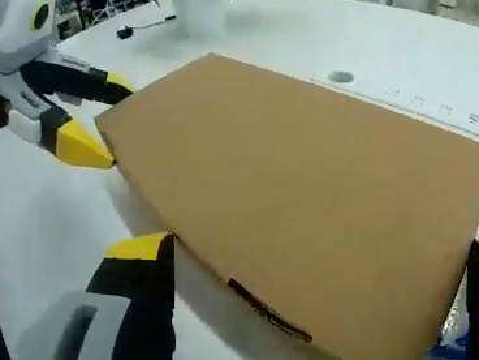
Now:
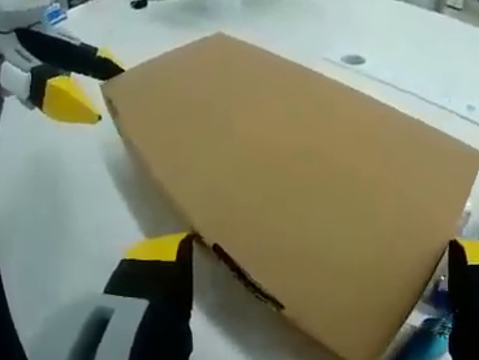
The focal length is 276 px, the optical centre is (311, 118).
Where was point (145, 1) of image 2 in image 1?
[130, 31]
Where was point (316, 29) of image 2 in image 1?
[303, 45]
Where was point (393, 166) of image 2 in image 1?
[371, 232]
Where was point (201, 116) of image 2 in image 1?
[152, 175]
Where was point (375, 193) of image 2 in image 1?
[344, 274]
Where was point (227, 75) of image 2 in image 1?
[184, 119]
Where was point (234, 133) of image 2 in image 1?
[184, 197]
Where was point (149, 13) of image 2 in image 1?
[134, 42]
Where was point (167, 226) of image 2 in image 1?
hidden
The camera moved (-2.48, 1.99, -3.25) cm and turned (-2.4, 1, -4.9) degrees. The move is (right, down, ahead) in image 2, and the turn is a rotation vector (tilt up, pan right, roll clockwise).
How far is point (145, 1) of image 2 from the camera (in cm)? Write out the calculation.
In image 1: (130, 31)
Lens distortion: too large to triangulate
Depth ≈ 79.4 cm
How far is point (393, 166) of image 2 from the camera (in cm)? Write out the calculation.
In image 1: (371, 232)
Lens distortion: too large to triangulate
Depth ≈ 14.3 cm
